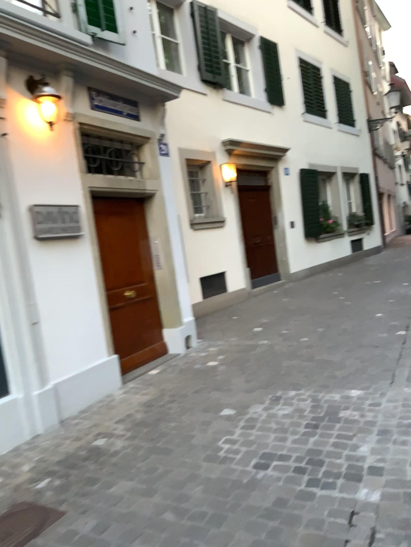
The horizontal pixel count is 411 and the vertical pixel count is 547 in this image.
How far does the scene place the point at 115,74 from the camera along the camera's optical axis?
4.36 metres

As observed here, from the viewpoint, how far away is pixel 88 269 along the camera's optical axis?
4.22 m

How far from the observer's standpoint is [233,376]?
167 inches

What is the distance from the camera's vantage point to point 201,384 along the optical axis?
4113mm

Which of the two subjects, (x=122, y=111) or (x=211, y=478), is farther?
(x=122, y=111)

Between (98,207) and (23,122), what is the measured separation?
1.23m

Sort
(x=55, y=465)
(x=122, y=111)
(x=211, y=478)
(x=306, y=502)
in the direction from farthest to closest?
(x=122, y=111)
(x=55, y=465)
(x=211, y=478)
(x=306, y=502)

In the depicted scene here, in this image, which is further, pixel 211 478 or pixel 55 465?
pixel 55 465

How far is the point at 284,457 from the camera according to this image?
106 inches

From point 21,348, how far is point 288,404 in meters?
2.08

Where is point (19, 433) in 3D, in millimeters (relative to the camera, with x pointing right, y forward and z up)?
(-1382, 3418, -1242)

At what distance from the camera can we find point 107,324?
14.9 feet

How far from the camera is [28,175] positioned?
3.66 meters

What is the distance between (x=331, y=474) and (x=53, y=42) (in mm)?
3700

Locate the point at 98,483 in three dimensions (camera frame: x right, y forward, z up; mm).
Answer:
(-616, 2660, -1252)

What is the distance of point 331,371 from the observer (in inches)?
159

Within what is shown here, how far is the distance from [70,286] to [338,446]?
2.51 meters

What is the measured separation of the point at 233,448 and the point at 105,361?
181cm

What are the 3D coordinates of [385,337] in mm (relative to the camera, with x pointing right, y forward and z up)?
(1903, 4824, -739)

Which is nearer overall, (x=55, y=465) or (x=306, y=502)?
(x=306, y=502)

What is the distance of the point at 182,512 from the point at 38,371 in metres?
1.84

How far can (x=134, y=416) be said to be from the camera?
140 inches

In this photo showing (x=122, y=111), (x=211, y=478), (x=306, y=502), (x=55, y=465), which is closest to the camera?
(x=306, y=502)
